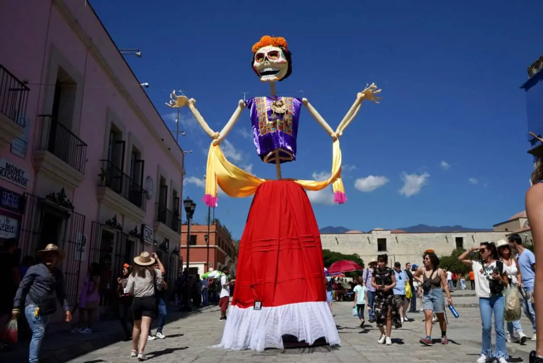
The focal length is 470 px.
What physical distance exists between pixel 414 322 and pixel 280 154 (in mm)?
6555

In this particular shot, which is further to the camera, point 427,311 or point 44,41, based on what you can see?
point 44,41

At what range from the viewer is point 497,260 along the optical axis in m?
5.73

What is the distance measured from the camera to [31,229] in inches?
346

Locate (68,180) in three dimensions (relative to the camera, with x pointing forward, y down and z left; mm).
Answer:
(10398, -25, 4518)

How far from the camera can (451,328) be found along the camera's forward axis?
30.5ft

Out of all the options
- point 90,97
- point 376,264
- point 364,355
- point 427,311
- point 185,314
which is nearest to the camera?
point 364,355

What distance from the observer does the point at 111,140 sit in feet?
47.3

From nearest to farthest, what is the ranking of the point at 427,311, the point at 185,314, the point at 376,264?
the point at 427,311 → the point at 376,264 → the point at 185,314

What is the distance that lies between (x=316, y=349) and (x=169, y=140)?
16912mm

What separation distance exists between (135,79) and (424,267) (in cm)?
1220

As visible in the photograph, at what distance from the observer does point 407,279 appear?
1230cm

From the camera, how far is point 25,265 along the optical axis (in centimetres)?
751

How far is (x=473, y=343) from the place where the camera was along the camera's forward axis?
22.8 feet

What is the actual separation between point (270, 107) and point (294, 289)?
2.62m

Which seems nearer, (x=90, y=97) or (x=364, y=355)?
(x=364, y=355)

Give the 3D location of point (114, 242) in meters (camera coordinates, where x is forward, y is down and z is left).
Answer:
(13.80, 1.80, 4.63)

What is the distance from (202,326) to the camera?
36.2 ft

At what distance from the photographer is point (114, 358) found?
6445 millimetres

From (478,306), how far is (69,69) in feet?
48.7

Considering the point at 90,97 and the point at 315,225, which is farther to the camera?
the point at 90,97

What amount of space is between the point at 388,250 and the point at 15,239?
2118 inches

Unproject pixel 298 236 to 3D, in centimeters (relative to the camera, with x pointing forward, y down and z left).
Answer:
(621, 74, -36)
